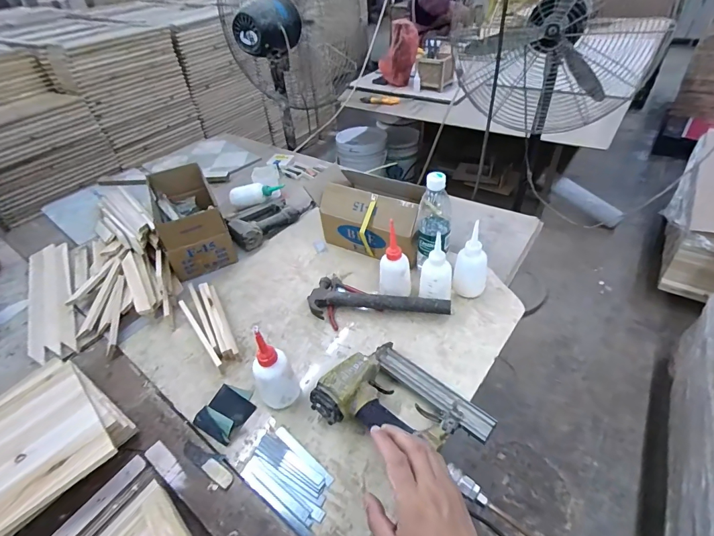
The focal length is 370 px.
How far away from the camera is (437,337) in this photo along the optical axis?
2.241 feet

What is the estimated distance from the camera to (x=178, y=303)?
30.55 inches

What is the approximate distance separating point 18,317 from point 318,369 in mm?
701

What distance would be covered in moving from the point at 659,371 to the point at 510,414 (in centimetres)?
53.2

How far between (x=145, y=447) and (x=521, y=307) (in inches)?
26.62

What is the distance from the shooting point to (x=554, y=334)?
1454 mm

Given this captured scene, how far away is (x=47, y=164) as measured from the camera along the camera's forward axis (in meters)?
1.61

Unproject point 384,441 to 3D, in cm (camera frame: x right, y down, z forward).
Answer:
(3.1, 19.3, 41.4)

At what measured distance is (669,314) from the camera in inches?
57.30

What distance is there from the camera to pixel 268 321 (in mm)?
736

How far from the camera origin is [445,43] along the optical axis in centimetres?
176.3

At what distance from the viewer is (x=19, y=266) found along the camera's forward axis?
1.00 metres

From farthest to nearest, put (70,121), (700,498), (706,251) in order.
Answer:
(70,121)
(706,251)
(700,498)

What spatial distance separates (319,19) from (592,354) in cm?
223.6

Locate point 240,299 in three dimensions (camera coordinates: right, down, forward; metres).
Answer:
(-0.242, 0.065, 0.775)

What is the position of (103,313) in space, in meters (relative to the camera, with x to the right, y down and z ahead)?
(-0.527, 0.094, 0.777)

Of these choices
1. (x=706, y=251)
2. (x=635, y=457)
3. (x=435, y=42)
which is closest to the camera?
(x=635, y=457)

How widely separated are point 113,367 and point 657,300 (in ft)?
6.21

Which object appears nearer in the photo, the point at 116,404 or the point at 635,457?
the point at 116,404

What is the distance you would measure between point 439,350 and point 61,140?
176.9 centimetres

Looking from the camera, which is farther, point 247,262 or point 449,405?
point 247,262

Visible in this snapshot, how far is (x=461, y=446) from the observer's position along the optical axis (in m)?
1.18

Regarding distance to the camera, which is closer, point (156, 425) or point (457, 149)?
point (156, 425)
